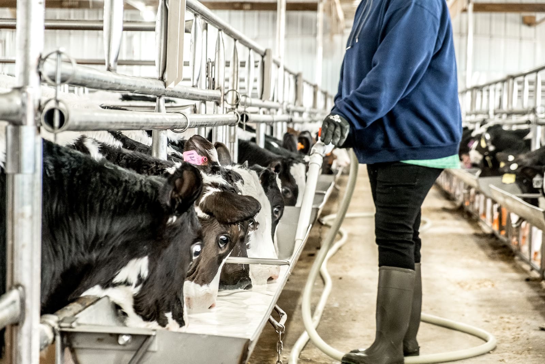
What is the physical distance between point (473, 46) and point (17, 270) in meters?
20.2

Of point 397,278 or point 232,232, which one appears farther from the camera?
point 397,278

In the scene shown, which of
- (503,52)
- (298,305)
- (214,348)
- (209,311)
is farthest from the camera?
(503,52)

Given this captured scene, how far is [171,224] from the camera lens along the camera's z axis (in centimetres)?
159

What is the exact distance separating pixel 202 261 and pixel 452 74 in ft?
4.44

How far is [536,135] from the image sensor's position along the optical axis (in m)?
6.61

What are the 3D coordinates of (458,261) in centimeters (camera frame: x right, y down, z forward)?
(166, 71, 538)

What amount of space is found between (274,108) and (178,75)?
3.50m

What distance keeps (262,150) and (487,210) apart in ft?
11.4

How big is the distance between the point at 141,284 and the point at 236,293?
71 cm

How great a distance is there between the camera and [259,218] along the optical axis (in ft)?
8.27

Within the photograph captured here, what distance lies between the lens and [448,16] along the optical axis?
8.29ft

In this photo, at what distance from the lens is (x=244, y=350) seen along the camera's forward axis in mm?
1450

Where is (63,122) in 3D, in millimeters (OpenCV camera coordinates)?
(-414, -117, 1191)

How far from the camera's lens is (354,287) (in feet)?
14.5

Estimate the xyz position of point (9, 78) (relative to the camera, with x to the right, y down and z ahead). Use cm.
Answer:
(-136, -53, 311)

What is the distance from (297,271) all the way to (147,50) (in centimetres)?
1342

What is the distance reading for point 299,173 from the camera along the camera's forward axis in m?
4.35

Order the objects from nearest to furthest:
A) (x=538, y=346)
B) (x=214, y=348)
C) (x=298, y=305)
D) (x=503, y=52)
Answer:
(x=214, y=348)
(x=538, y=346)
(x=298, y=305)
(x=503, y=52)

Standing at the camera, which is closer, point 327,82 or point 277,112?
point 277,112

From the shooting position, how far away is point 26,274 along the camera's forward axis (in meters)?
1.17

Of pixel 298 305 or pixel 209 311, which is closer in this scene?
pixel 209 311

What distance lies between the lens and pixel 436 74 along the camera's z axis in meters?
2.48
